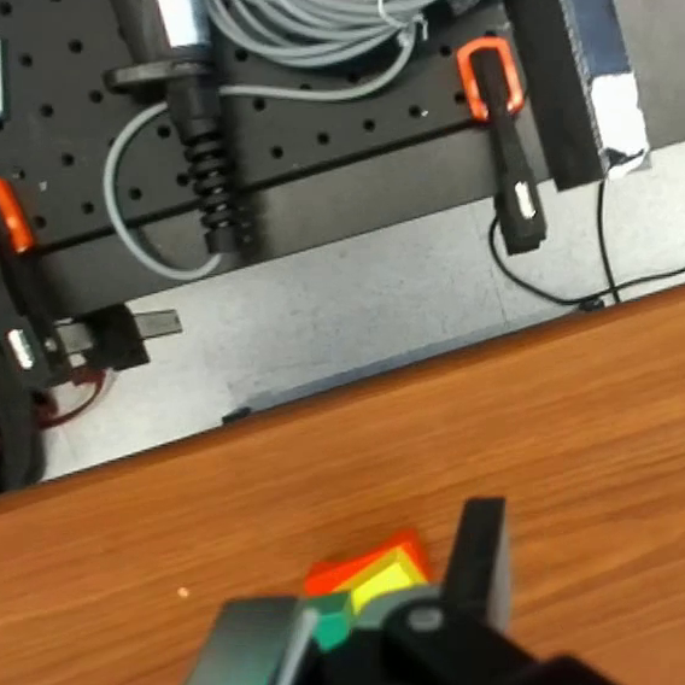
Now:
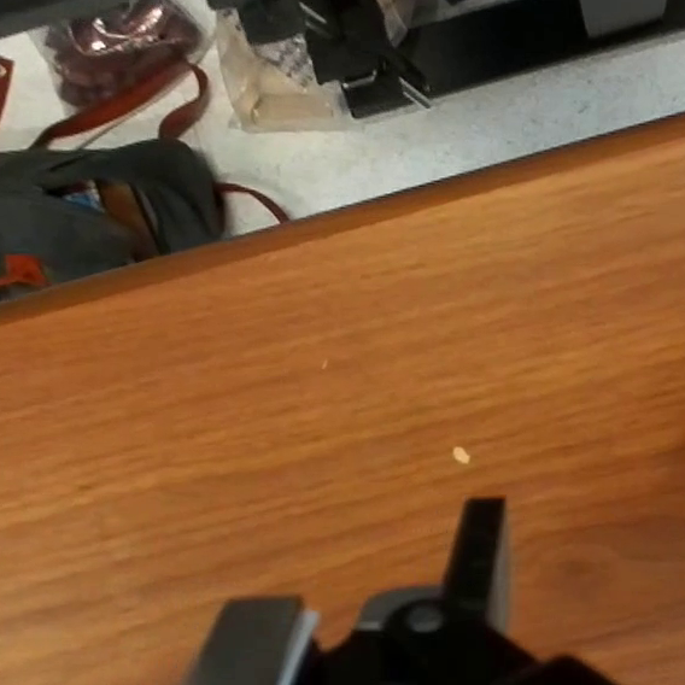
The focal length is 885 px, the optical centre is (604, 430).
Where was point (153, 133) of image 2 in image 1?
out of view
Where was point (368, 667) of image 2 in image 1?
on the gripper
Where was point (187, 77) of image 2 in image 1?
out of view
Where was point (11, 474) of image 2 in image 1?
out of view
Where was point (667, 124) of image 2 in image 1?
[278, 417]
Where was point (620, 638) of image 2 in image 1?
hidden
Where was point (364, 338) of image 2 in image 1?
[122, 535]
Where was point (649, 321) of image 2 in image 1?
[280, 514]
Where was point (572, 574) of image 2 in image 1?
hidden
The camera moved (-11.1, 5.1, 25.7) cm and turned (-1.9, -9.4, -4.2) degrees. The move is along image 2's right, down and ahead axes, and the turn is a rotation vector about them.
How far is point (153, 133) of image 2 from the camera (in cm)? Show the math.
In image 1: out of view, so can't triangulate
Estimated depth ≈ 97.7 cm
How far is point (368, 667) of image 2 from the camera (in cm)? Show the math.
In image 1: it moves with the camera, so can't triangulate
Estimated depth ≈ 11.1 cm
